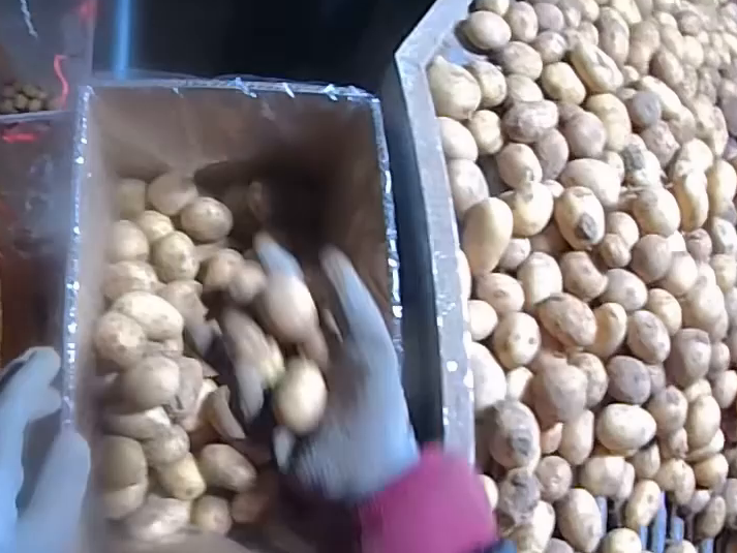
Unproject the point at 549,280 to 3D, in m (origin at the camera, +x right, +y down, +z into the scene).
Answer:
(0.159, 0.001, 0.535)

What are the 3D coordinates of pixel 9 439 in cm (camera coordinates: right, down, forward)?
(-18.8, 8.8, 29.2)

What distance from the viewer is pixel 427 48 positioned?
539 mm

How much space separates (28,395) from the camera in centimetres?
30.4

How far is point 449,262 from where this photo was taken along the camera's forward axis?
1.592 ft

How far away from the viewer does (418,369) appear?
472 millimetres

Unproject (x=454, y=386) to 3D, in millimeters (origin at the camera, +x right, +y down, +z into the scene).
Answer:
(66, 76, 461)

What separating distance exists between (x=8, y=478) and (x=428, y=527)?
0.741ft

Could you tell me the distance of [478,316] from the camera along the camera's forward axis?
494 mm

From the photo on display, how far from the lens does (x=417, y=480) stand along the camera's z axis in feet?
1.08

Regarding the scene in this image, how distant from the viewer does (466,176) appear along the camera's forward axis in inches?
20.74

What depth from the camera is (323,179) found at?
0.61m

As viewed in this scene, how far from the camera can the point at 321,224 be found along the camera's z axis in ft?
2.16
